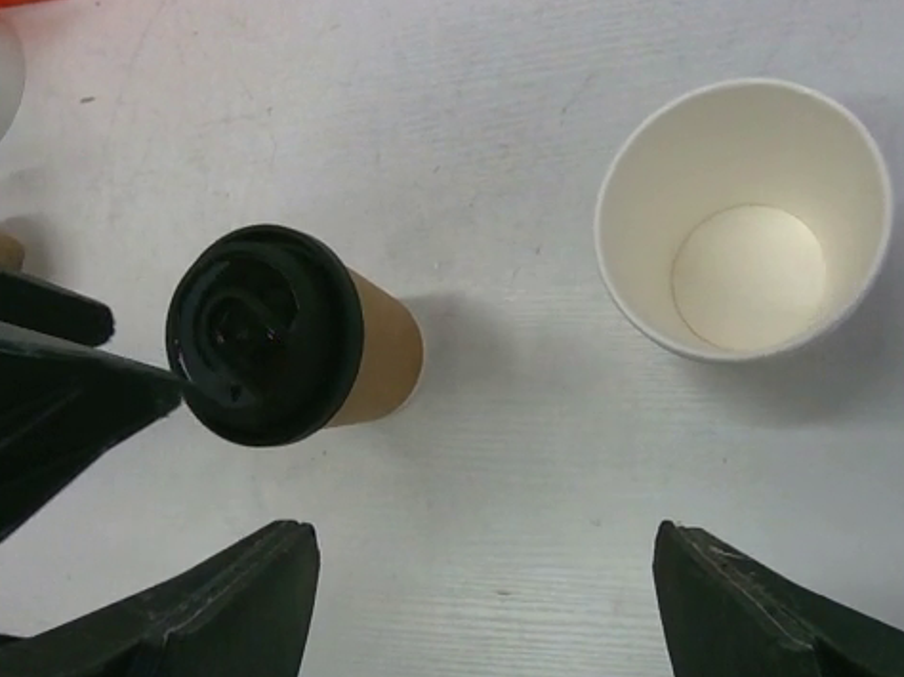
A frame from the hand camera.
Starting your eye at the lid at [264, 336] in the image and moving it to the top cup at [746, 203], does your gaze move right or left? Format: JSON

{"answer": "right"}

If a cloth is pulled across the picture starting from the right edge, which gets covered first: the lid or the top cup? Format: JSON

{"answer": "the top cup"}

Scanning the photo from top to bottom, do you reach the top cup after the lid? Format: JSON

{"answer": "no"}

